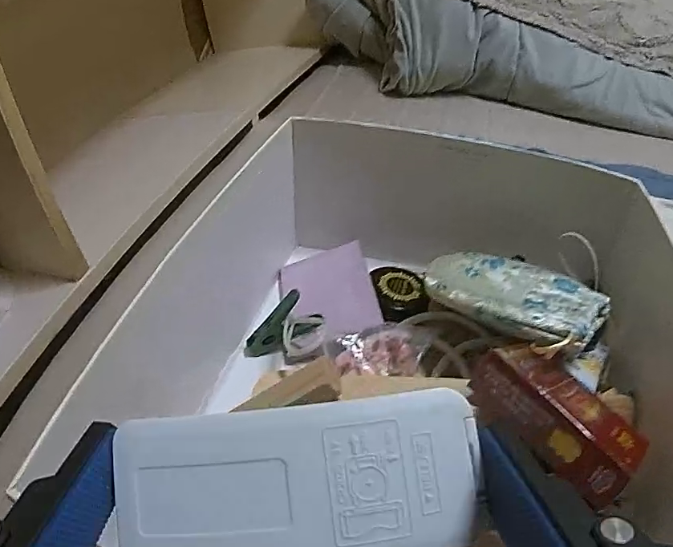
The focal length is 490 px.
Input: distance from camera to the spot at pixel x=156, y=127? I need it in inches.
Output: 23.3 in
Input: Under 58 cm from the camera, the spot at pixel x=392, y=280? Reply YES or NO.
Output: YES
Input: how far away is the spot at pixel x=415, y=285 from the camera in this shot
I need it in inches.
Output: 12.9 in
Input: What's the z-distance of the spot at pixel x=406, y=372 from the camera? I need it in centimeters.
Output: 24.7 cm
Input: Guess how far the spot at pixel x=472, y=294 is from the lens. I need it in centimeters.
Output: 25.0 cm
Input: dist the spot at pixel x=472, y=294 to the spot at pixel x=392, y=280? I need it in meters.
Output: 0.086 m
